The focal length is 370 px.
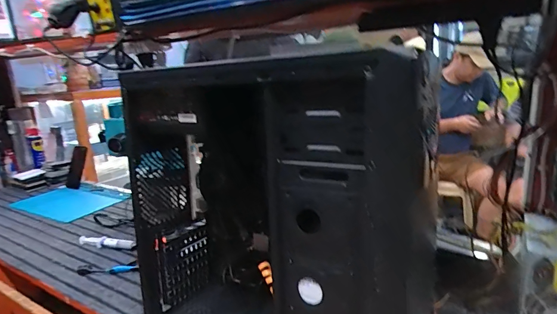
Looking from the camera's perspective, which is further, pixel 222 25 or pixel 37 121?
pixel 37 121

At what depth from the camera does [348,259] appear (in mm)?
396

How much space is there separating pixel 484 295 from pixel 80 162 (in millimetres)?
1508

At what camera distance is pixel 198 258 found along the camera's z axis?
2.256ft

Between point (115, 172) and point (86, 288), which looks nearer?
point (86, 288)

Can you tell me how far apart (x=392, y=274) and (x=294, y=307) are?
142 mm

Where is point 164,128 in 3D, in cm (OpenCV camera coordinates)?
(-16.7, -4.2, 54.2)

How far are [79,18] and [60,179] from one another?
79.6 centimetres

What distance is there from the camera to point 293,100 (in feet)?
1.321

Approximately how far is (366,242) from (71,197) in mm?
1313

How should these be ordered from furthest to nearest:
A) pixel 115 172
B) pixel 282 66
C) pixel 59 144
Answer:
pixel 115 172
pixel 59 144
pixel 282 66

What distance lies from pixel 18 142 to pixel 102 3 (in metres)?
1.067

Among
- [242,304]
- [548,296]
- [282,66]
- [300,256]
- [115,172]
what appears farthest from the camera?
[115,172]

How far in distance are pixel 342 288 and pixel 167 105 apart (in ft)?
1.063

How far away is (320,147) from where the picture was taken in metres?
0.394

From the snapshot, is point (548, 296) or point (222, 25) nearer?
point (548, 296)

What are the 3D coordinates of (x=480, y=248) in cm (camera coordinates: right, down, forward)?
(34.8, 15.7, 63.4)

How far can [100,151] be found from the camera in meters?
1.634

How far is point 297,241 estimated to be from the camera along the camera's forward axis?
431 mm

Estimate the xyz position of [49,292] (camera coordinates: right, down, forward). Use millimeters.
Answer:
(-479, 283, 771)

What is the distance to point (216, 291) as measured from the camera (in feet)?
2.292

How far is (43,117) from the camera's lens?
5.559 feet

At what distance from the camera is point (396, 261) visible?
0.356 m
